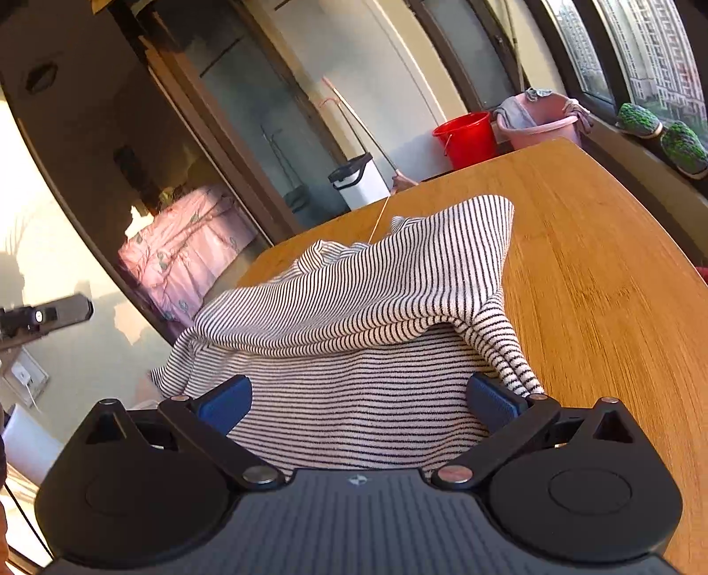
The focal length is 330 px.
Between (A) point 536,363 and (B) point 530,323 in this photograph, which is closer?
(A) point 536,363

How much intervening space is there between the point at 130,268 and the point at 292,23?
169.3 cm

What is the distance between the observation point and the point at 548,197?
0.253 metres

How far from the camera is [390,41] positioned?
144.9 centimetres

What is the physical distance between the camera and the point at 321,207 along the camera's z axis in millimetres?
1958

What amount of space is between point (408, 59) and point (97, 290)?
1.869 meters

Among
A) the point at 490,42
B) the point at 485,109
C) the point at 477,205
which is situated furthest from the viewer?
the point at 485,109

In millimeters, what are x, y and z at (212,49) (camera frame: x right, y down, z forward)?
(-1010, -1726, 1595)

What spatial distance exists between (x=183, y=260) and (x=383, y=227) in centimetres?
149.2

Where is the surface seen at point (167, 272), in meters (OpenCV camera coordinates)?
(-0.947, -0.138, 1.422)

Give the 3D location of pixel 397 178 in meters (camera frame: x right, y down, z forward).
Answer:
(0.226, -0.717, 1.832)

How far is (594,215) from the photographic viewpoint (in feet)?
0.667

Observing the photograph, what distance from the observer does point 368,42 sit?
4.835ft

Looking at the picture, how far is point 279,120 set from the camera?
5.966 feet

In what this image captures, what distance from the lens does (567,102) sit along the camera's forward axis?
1.085 metres

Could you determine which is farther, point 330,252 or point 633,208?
point 330,252

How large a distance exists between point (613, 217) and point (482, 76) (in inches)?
73.33

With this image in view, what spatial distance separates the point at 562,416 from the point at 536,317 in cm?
11.0

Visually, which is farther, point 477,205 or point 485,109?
point 485,109

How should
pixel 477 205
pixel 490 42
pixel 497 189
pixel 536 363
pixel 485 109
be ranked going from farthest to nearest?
pixel 485 109 > pixel 490 42 > pixel 497 189 > pixel 477 205 > pixel 536 363

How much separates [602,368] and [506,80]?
2004mm

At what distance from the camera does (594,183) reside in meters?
0.231

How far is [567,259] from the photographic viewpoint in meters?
0.190
